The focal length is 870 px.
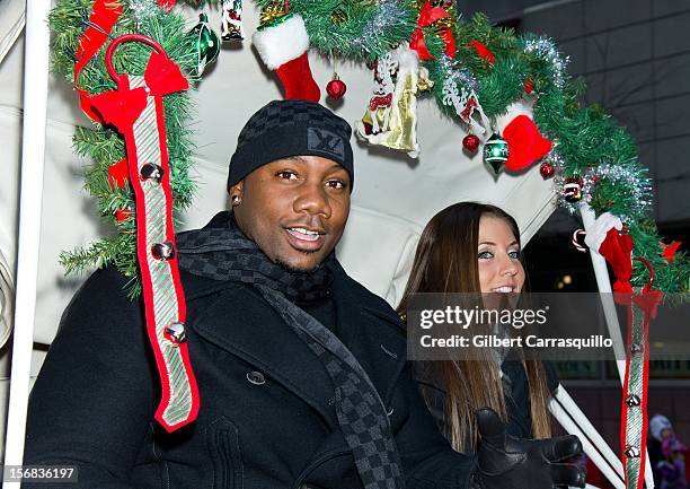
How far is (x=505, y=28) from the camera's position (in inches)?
113

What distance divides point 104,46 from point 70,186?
93 cm

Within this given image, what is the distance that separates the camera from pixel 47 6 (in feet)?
5.41

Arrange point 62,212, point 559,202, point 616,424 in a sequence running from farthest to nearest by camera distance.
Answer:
point 616,424, point 559,202, point 62,212

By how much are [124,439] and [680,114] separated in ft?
27.6

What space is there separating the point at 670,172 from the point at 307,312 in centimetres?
756

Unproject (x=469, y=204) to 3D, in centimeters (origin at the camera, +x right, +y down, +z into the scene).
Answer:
(44, -14, 308)

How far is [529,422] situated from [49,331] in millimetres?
1611

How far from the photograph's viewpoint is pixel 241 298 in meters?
2.08

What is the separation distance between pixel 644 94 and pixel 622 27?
0.82 m

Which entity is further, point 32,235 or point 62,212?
point 62,212

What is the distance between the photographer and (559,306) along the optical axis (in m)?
3.85

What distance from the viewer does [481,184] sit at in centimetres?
330

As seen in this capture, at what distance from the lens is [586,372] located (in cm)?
962

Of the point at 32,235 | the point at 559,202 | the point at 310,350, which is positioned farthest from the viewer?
the point at 559,202

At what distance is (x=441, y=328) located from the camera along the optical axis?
2.89 m

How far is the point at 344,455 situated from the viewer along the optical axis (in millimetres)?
2047

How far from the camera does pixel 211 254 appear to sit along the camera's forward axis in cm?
213

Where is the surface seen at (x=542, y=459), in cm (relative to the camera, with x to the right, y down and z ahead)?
(45, 49, 198)

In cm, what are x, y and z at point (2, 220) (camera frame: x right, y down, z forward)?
(-85, -6, 217)

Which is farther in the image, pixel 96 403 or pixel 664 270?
pixel 664 270

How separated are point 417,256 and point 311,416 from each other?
1.19 metres
